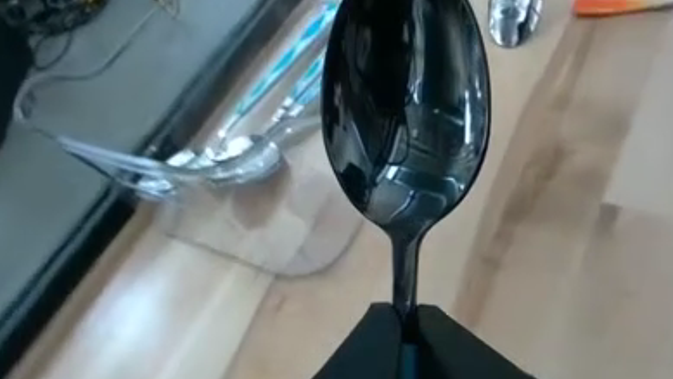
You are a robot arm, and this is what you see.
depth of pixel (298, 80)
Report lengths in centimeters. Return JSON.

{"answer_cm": 38.7}

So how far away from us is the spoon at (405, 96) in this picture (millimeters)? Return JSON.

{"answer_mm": 112}

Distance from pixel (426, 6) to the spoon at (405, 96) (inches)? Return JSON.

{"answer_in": 0.7}

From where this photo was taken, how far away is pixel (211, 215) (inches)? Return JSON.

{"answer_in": 13.9}

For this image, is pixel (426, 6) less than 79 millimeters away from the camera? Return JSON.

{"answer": false}

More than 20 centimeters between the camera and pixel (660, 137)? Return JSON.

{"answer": true}

